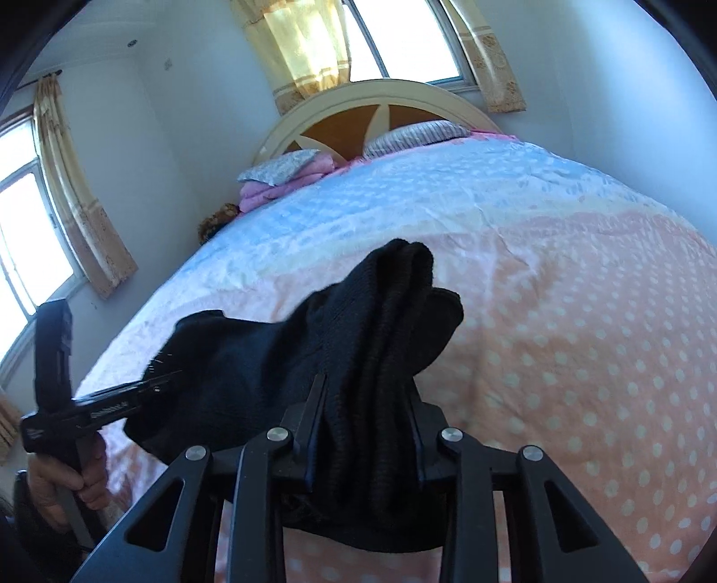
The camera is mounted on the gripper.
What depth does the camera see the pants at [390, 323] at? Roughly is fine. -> 4 inches
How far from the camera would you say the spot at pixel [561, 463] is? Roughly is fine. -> 4 inches
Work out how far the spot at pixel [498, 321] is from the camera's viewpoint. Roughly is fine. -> 7 inches
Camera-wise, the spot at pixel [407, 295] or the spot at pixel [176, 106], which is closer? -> the spot at pixel [407, 295]
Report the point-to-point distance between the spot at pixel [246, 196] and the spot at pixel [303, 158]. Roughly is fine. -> 16 inches
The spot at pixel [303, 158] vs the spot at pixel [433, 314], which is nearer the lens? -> the spot at pixel [433, 314]
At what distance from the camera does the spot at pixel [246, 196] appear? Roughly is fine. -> 54 inches
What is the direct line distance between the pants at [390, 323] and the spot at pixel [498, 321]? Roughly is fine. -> 4 inches
